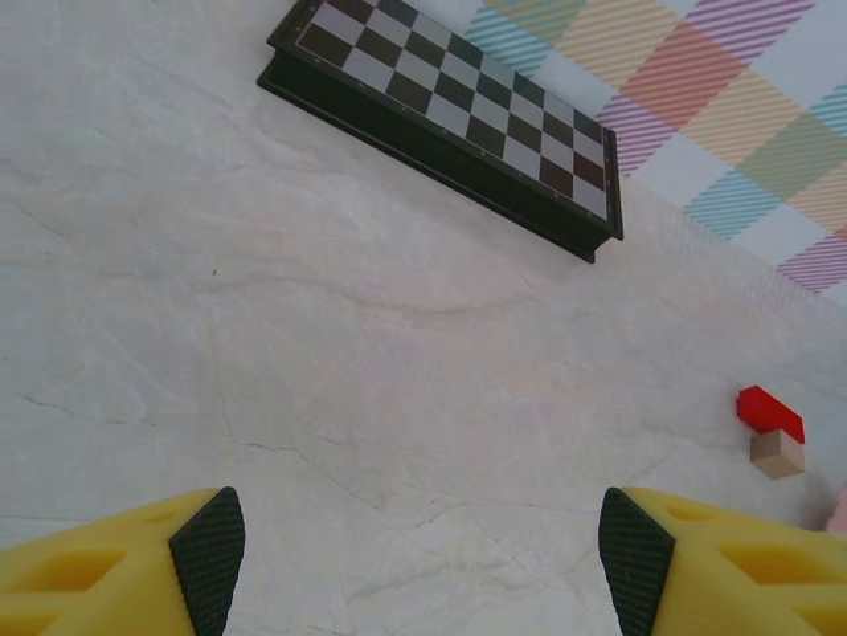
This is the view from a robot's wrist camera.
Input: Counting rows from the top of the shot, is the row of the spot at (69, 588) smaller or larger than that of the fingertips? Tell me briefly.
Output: The row number is larger for the spot at (69, 588).
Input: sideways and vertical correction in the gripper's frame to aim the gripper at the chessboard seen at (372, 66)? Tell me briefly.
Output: It's 37 millimeters left and 73 millimeters up.
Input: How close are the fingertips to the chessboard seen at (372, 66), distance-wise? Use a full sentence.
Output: Distance from the claw tips to the chessboard seen at (372, 66) is estimated at 438 millimeters.
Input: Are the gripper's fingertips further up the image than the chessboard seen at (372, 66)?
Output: No.
